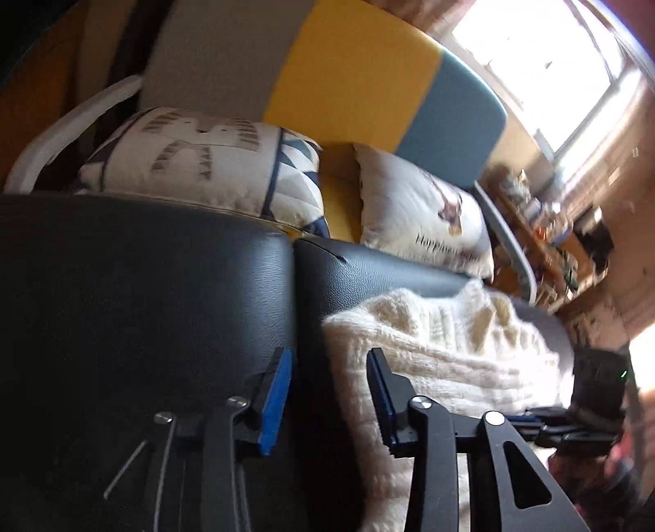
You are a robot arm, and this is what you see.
How far does the camera sit from the surface at (425, 391)?
Answer: 15.0 cm
Find the distance between the surface at (188, 255) and the camera.
Answer: 16.4 cm
Taking the surface at (408, 293) as the closer one, how much farther is the surface at (396, 217)?
Answer: 34.7 cm
How far away from the viewer does the surface at (290, 312) sit?
Answer: 17.8 cm
